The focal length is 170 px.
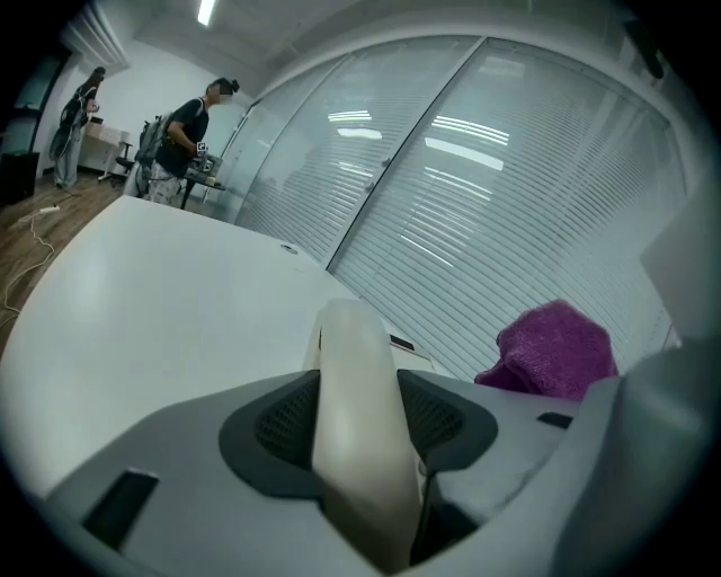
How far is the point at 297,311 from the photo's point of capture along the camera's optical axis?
0.911 feet

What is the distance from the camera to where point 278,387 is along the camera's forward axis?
66 millimetres

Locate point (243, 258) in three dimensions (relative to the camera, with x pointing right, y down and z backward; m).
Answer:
(-0.251, -0.064, -0.326)

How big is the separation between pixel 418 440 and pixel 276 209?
1036 mm

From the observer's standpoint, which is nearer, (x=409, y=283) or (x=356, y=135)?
(x=409, y=283)

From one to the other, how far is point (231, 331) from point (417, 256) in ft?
1.495

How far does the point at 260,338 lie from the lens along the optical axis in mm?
179

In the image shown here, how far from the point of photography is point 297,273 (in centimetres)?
42.7

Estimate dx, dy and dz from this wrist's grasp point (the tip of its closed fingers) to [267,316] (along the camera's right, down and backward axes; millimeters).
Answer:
(-137, -14, -111)

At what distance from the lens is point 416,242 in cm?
47.0

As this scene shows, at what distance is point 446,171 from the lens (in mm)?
426

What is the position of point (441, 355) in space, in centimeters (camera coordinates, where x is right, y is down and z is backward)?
(21.9, 18.1, -41.4)

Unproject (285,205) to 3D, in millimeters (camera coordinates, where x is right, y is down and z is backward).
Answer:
(-380, -425, -786)

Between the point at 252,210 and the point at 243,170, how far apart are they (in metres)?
0.742

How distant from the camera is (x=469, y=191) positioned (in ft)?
1.298

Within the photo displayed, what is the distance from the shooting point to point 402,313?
477 millimetres

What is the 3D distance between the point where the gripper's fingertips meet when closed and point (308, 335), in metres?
0.152

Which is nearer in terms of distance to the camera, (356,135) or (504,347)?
(504,347)

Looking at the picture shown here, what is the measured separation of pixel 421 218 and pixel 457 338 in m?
0.353

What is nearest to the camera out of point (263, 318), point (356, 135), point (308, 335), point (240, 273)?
point (263, 318)

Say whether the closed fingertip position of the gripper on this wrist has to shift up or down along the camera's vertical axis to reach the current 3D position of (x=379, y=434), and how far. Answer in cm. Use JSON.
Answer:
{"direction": "down", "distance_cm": 2.0}

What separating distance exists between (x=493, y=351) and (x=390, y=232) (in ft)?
1.448

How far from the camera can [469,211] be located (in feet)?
1.302

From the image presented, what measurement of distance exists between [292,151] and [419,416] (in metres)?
1.254

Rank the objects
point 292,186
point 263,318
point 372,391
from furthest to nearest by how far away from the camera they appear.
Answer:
1. point 292,186
2. point 263,318
3. point 372,391

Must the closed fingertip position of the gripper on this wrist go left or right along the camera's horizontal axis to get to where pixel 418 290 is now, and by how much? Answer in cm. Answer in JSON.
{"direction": "right", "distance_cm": 15.7}
